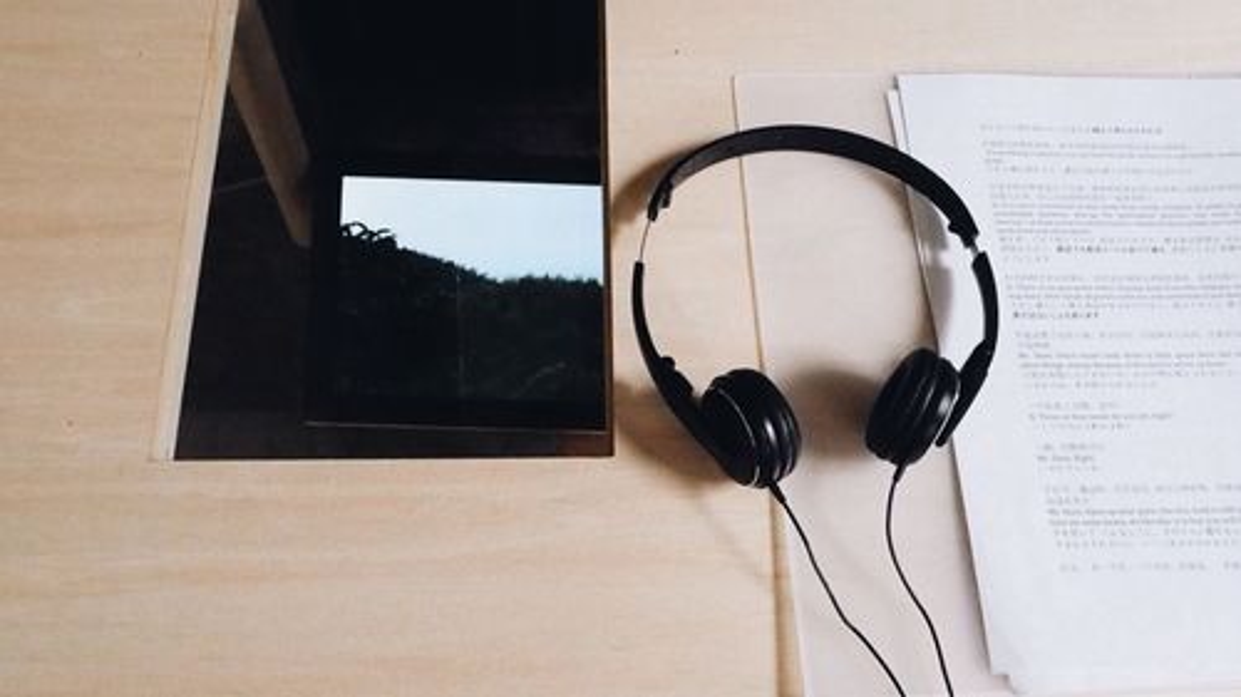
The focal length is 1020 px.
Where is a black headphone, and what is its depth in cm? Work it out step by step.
Position in the image: (755, 398)
Endpoints: (773, 487), (864, 137)
Size in the image = √((864 - 773)² + (487 - 137)²) = 362 px
Real size ≈ 16.4 cm
Depth = focal length · real size / size in the image = 1020 · 16.4 / 362 = 46.2 cm
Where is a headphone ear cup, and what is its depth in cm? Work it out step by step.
Position in the image: (753, 427)
Endpoints: (728, 373), (775, 482)
Size in the image = √((775 - 728)² + (482 - 373)²) = 119 px
Real size ≈ 5.3 cm
Depth = focal length · real size / size in the image = 1020 · 5.3 / 119 = 45.4 cm
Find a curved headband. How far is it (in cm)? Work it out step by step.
Position in the image: (840, 150)
Endpoints: (634, 264), (976, 239)
Size in the image = √((976 - 634)² + (264 - 239)²) = 343 px
Real size ≈ 18.0 cm
Depth = focal length · real size / size in the image = 1020 · 18.0 / 343 = 53.5 cm
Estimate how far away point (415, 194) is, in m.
0.602
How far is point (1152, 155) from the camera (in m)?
0.567
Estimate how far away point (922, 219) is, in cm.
54.4
